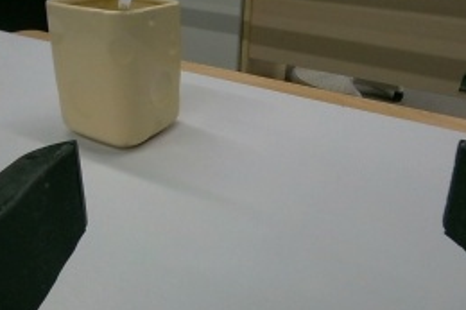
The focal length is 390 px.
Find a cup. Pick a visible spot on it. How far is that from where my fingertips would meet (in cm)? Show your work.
Where the fingertips would meet: pixel (261, 153), depth ~ 11.2 cm
Cup: pixel (115, 45), depth ~ 26.9 cm
Forward = object depth - fingertip depth = 26.9 - 11.2 = 15.7 cm
Right of the fingertips ~ -8.8 cm
Down from the fingertips ~ -6.5 cm
Distance = sqrt(forward**2 + right**2 + down**2) = sqrt(15.7**2 + (-8.8)**2 + (-6.5)**2) = 19.1 cm
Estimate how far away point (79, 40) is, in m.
0.278
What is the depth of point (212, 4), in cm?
156.6
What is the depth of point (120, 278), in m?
0.199
